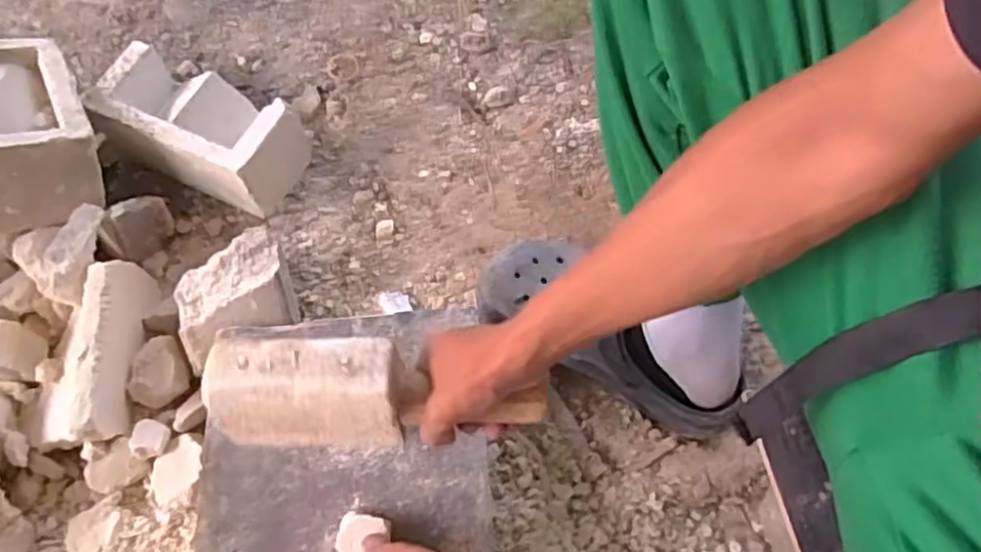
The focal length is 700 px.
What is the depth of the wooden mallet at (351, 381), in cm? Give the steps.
Endpoints: (200, 386), (546, 403)
Real size ≈ 26.6 cm
Size in the image = √((546 − 200)² + (403 − 386)²) = 346 px
Depth = focal length × real size / size in the image = 700 × 26.6 / 346 = 53.8 cm
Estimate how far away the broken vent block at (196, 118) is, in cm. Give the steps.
Endpoints: (98, 79), (303, 172)
Real size ≈ 24.7 cm
Size in the image = √((303 − 98)² + (172 − 79)²) = 225 px
Depth = focal length × real size / size in the image = 700 × 24.7 / 225 = 76.8 cm
